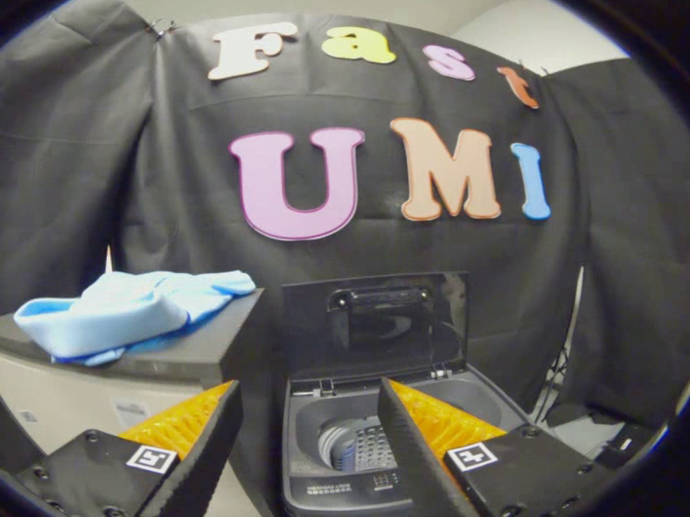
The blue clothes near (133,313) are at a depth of 0.13 meters.
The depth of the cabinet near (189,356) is 0.14 meters.
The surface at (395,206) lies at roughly 0.65 meters from the camera.
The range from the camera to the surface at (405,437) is 0.09 meters.
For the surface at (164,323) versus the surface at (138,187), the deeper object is the surface at (138,187).
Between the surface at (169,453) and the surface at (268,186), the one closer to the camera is the surface at (169,453).
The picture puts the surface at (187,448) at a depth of 0.06 meters.
